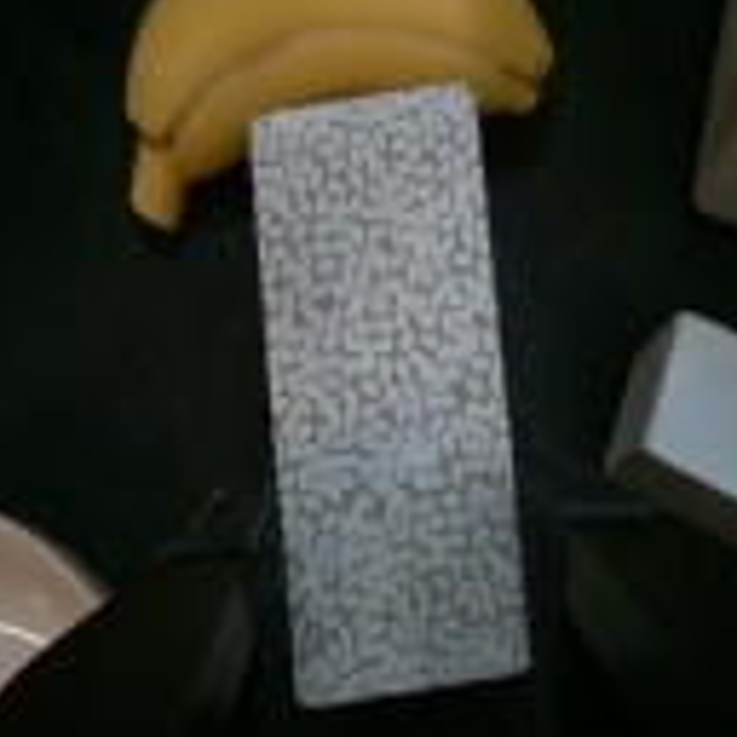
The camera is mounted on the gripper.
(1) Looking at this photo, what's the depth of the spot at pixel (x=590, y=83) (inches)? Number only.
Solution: 8.3
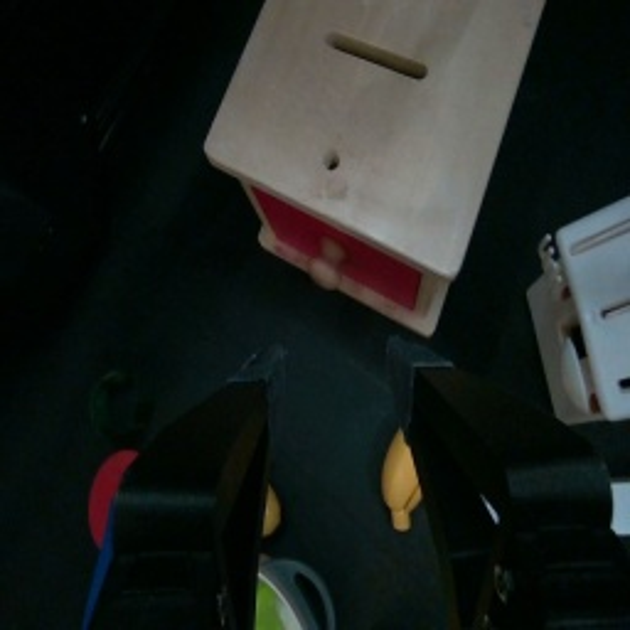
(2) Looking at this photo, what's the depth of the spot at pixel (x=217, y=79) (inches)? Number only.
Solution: 16.0
